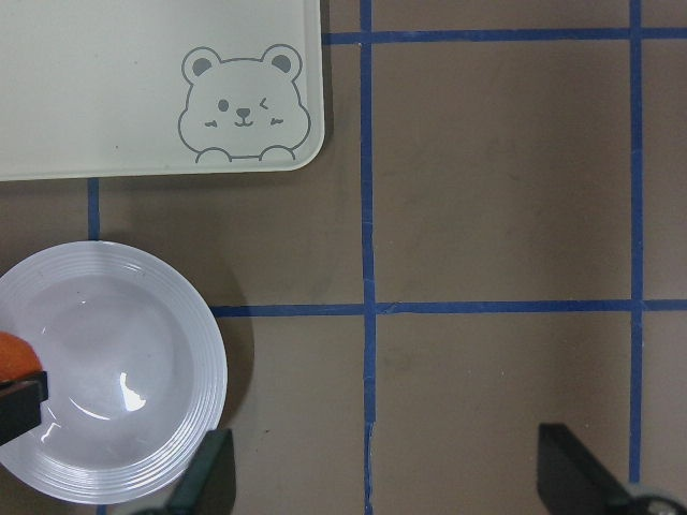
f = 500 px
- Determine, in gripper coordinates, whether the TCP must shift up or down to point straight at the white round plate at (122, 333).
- In the tool frame, pointing straight at the white round plate at (122, 333) requires the gripper to move down.
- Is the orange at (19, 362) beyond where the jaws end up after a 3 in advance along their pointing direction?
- Yes
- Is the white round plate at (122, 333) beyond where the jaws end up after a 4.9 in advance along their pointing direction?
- Yes
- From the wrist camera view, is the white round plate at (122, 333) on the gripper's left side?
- Yes
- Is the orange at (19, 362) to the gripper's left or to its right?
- To line up with the orange at (19, 362), the gripper must shift left.
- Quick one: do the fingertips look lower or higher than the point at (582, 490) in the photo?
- The fingertips are higher in the photo.
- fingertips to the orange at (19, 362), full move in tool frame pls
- In the end effector's own frame, reaching the orange at (19, 362) takes a move of 8.7 in left, 1.1 in down and 6.1 in forward.
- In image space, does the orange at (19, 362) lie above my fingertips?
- Yes.
